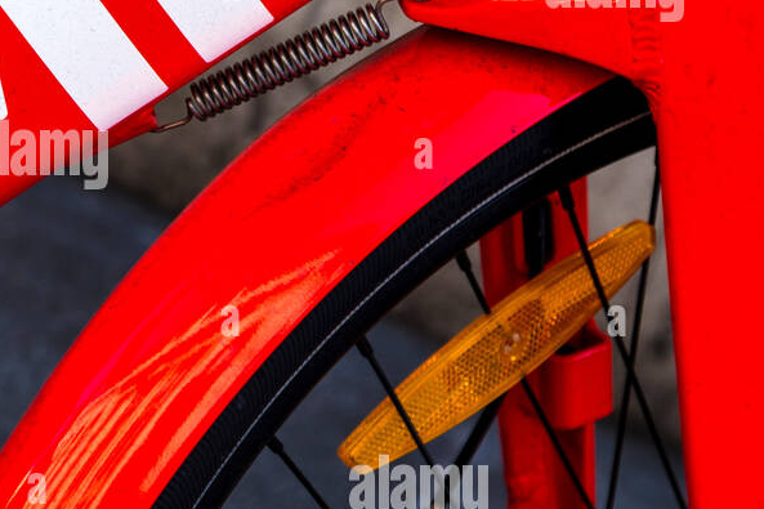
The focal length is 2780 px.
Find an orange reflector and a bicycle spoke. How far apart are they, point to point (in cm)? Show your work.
Orange reflector: at (497, 347), depth ≈ 108.2 cm
Bicycle spoke: at (625, 406), depth ≈ 122.8 cm
Gap in the image plane ≈ 8.7 cm
Depth gap = 122.8 - 108.2 = 14.6 cm
Total distance = √(gap in the image plane² + depth gap²) = √(8.7² + 14.6²) = 17.0 cm
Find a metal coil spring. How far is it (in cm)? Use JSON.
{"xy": [291, 57], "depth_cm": 100.0}
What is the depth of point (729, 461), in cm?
102.0
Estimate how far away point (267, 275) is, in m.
0.99
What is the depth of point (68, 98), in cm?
96.2
